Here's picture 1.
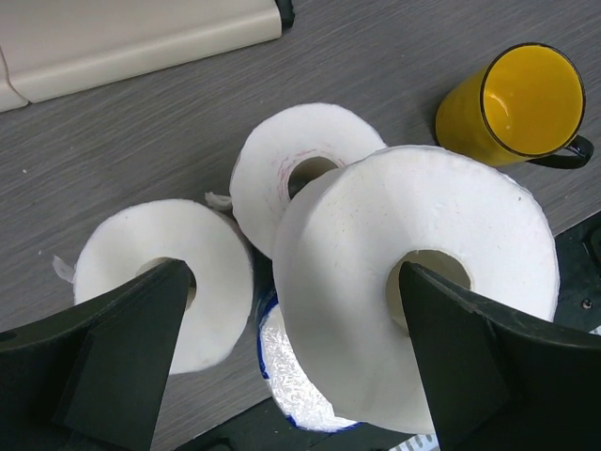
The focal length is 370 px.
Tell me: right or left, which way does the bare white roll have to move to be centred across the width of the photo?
Left
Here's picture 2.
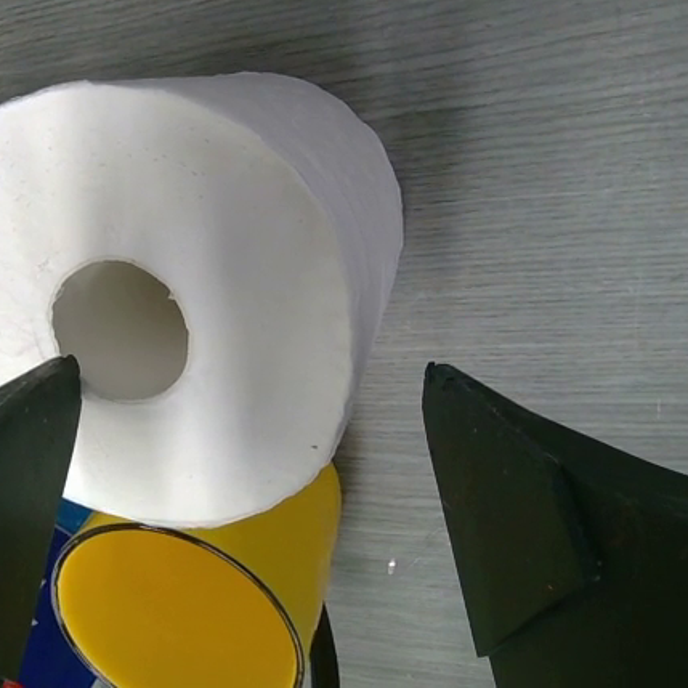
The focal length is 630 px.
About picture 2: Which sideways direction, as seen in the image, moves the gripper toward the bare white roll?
Left
